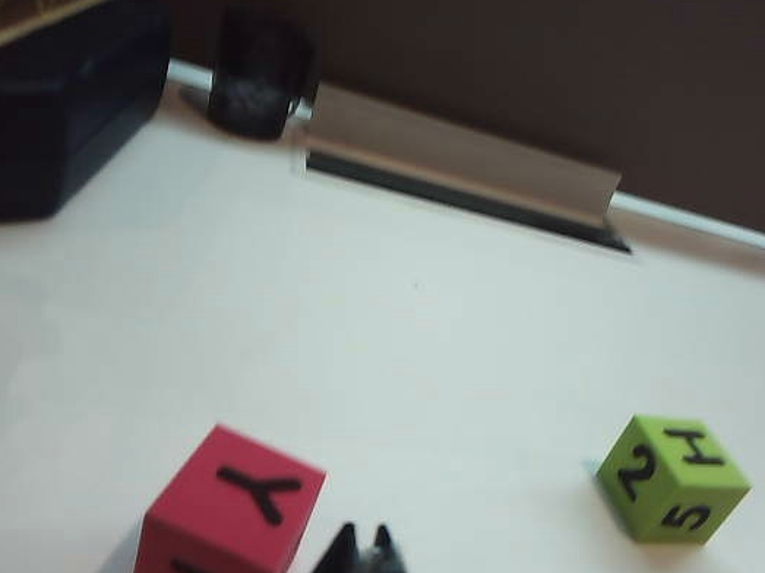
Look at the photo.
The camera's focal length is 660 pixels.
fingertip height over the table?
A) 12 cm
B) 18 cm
B
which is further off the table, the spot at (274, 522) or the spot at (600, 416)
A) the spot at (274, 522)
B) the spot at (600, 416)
A
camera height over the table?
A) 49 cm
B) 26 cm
B
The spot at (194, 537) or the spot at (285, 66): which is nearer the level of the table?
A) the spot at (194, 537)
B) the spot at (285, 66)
A
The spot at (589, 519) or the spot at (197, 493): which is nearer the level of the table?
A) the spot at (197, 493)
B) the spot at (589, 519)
B
